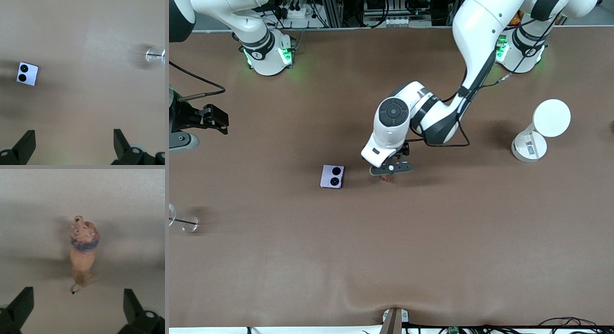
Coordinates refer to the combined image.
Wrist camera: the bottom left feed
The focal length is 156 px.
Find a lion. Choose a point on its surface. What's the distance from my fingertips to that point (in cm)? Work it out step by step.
Where the fingertips would meet: pixel (79, 298), depth ≈ 16.4 cm
Lion: pixel (82, 255), depth ≈ 18.3 cm
Forward = object depth - fingertip depth = 18.3 - 16.4 = 1.9 cm
Right of the fingertips ≈ 0.3 cm
Down from the fingertips ≈ -4.3 cm
Total distance = √(forward² + right² + down²) = √(1.9² + 0.3² + (-4.3)²) = 4.7 cm
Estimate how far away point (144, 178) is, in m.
0.216
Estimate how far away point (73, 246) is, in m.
0.180
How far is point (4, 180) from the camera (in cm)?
20.1
